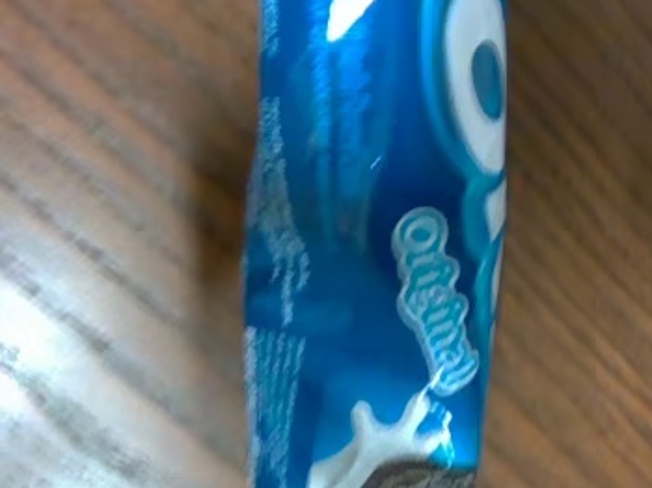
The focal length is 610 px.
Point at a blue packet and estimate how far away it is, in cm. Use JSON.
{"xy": [377, 205], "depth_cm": 10.0}
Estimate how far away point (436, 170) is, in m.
0.098
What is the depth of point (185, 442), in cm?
14.6
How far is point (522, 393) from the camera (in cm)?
15.8
